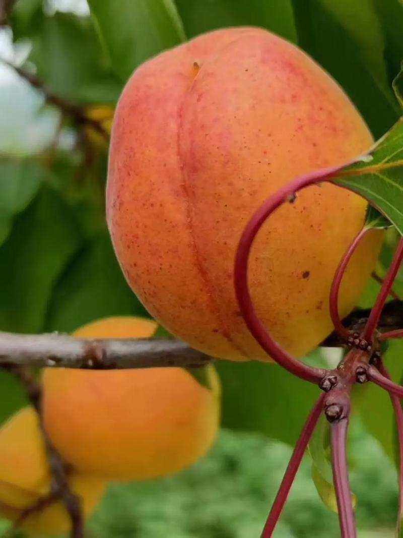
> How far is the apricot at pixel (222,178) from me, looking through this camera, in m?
0.167m.
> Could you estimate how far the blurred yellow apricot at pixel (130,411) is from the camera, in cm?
24.4cm.
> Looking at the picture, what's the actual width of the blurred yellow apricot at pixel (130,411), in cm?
4.1cm.
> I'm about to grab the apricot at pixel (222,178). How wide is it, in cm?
4.4cm.
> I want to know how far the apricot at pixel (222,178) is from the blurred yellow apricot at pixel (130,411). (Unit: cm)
9.3cm.
